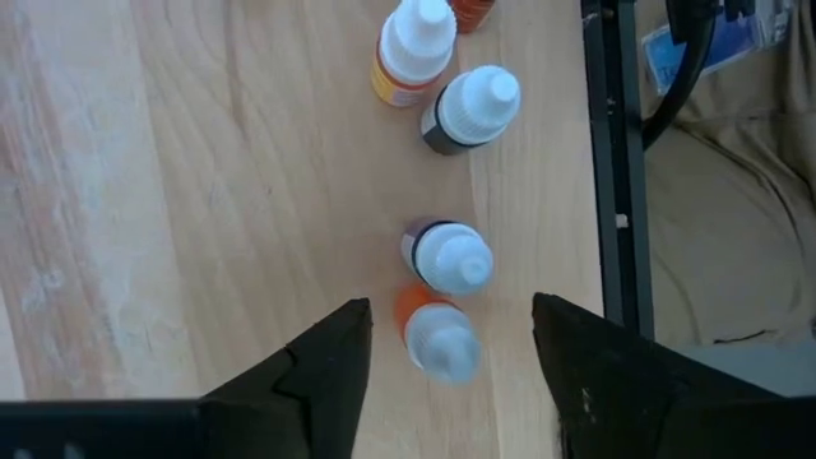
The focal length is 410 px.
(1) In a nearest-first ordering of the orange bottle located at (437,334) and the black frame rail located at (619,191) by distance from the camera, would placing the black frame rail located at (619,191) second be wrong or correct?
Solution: correct
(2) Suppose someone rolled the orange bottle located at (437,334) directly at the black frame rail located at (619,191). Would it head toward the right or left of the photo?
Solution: right
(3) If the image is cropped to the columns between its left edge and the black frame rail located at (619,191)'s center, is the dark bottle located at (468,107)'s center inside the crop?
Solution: yes
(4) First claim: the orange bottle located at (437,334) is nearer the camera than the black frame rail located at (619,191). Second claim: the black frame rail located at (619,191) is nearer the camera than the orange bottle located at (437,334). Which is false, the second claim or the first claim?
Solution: the second claim
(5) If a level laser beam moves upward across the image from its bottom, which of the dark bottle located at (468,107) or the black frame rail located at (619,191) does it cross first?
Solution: the black frame rail
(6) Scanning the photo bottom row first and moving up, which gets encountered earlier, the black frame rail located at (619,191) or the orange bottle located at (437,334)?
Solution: the orange bottle
